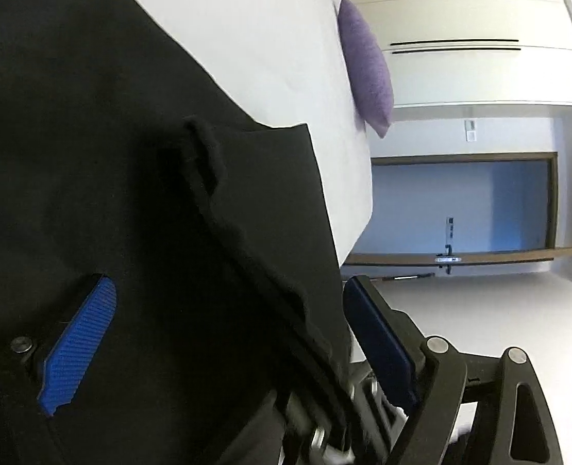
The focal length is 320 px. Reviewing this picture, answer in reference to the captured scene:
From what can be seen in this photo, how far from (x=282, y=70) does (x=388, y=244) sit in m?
2.434

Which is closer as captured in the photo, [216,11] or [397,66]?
[216,11]

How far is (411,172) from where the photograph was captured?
256.4cm

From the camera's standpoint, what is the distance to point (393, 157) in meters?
2.571

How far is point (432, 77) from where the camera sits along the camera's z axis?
2.165m

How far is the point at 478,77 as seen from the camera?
2024 millimetres

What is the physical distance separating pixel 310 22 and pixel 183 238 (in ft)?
2.409

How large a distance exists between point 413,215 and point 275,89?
2.404 m

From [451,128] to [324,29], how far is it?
6.629ft

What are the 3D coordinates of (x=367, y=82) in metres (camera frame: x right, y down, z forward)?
(0.303, -0.514, 1.017)

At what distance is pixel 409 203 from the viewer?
2.619 m

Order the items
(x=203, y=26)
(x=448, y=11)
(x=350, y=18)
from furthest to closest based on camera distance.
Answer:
(x=448, y=11), (x=350, y=18), (x=203, y=26)

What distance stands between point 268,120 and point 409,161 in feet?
7.664

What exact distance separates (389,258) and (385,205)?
0.448m

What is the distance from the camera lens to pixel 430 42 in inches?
80.62

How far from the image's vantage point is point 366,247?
2.840 m

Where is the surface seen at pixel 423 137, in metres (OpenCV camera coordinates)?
(1.194, -0.754, 2.457)

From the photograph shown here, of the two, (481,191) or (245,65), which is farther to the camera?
(481,191)

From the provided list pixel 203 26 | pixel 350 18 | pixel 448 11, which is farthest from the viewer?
pixel 448 11

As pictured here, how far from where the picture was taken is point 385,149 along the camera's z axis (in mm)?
2573

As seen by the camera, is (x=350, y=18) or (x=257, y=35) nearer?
(x=257, y=35)

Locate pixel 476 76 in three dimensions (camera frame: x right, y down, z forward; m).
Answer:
(1.611, -1.172, 2.026)

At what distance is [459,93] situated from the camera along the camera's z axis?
2139 millimetres
